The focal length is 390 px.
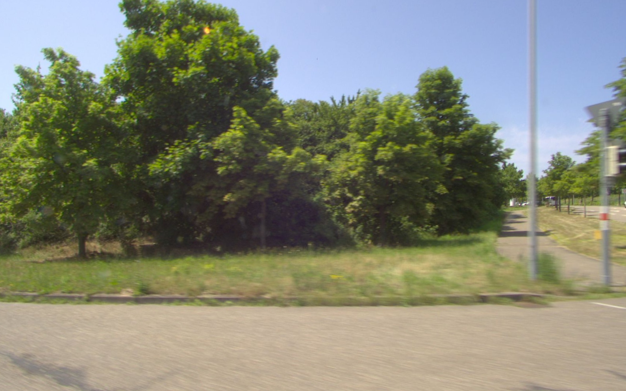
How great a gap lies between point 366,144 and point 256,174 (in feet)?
23.6

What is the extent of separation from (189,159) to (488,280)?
33.9 ft

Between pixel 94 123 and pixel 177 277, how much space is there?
945 centimetres

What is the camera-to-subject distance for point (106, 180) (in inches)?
596

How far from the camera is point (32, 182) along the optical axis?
1407cm

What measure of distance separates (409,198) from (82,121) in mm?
14226

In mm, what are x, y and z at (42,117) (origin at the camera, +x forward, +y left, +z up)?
(12691, 9015, 2492)

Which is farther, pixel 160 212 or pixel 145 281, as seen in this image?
pixel 160 212

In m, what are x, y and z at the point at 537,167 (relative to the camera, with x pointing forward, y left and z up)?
(8.33, -4.70, 0.56)

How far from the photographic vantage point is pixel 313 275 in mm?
8224

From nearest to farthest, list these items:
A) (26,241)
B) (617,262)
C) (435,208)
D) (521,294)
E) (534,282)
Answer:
(521,294) → (534,282) → (617,262) → (26,241) → (435,208)

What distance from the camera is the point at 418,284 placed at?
7544 millimetres

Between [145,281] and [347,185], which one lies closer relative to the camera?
[145,281]

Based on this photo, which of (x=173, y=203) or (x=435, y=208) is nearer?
(x=173, y=203)

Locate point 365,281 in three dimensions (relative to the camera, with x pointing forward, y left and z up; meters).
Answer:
(7.50, -1.02, -1.62)

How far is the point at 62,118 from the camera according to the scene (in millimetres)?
13394

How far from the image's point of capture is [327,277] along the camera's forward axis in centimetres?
768

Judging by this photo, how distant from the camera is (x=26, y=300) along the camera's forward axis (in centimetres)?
696

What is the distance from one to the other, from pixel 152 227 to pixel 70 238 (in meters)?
4.01

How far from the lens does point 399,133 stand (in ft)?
59.3

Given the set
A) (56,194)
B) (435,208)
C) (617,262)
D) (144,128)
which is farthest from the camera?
(435,208)

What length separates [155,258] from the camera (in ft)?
46.3

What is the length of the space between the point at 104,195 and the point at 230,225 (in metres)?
5.59
